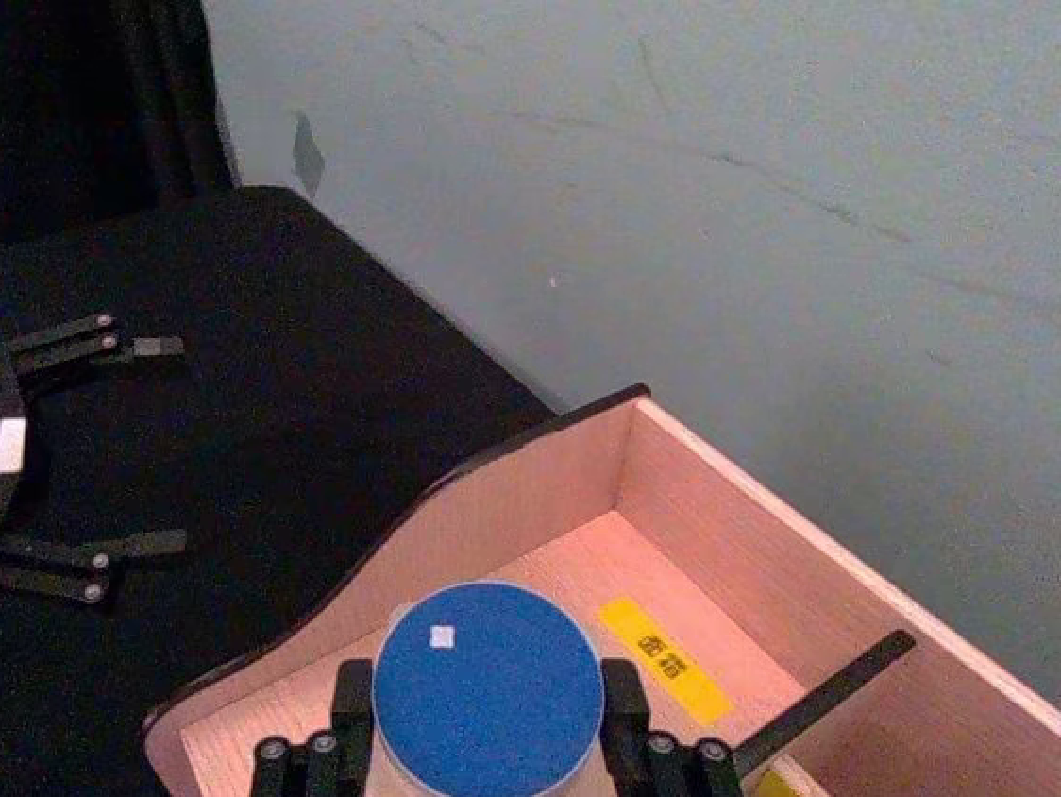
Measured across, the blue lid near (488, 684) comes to 0.046 meters.
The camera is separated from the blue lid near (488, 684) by 0.151 meters.
